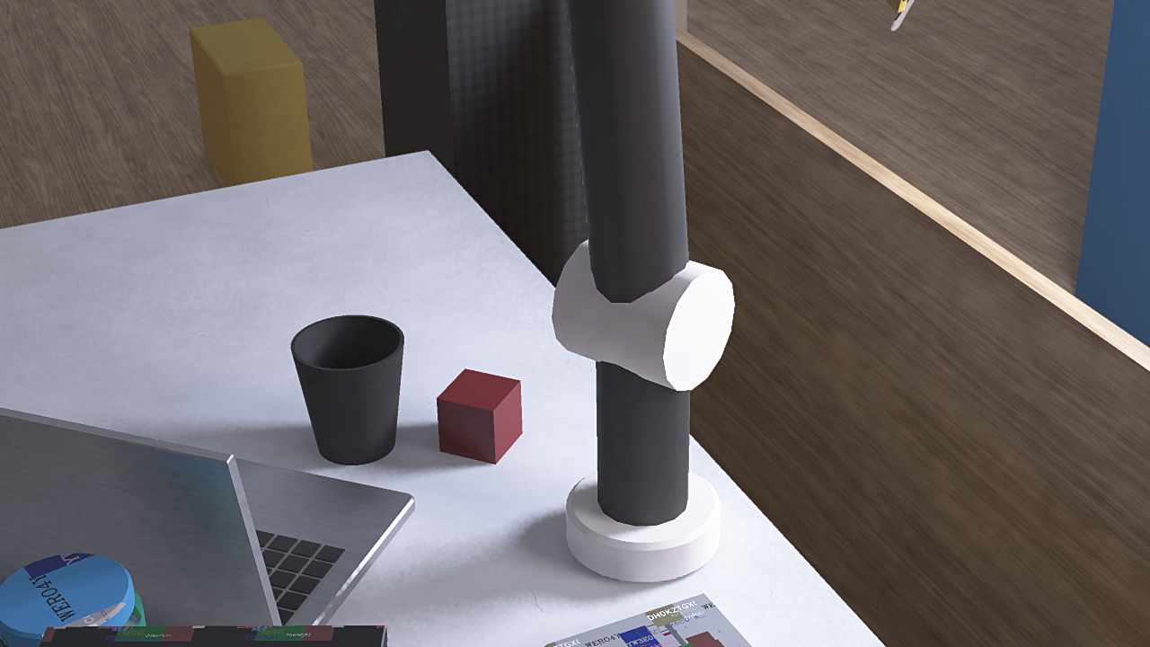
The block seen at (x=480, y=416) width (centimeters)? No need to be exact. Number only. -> 7
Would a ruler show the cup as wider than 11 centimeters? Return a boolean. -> False
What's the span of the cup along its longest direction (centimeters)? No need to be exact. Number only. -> 12
